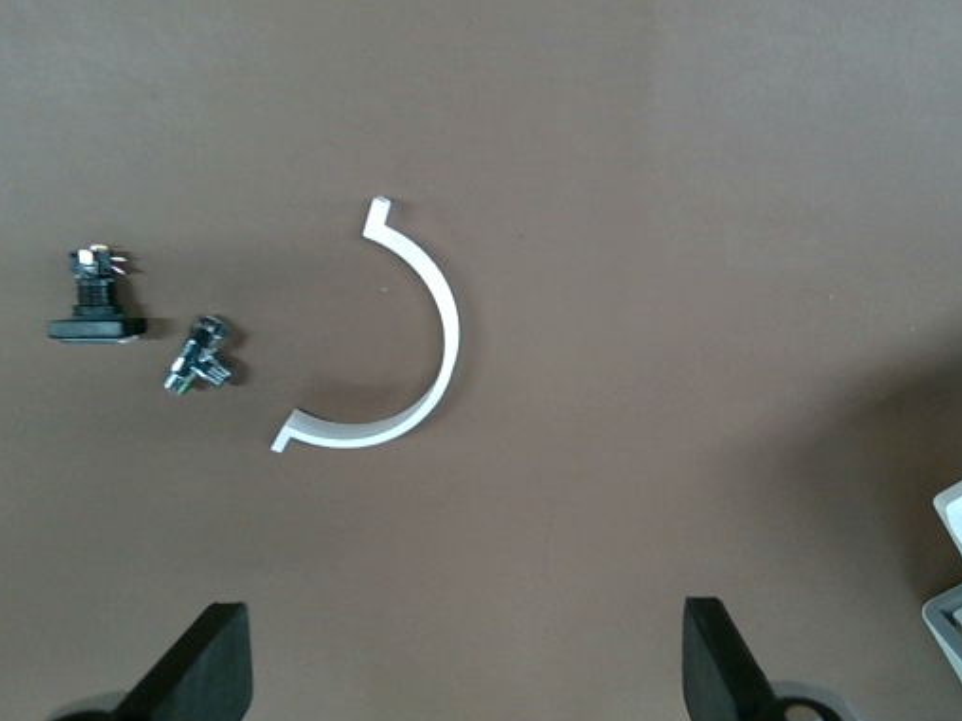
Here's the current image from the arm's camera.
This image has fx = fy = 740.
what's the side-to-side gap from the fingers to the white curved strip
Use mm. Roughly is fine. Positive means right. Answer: -144
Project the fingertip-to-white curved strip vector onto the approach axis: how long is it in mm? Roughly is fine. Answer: 362
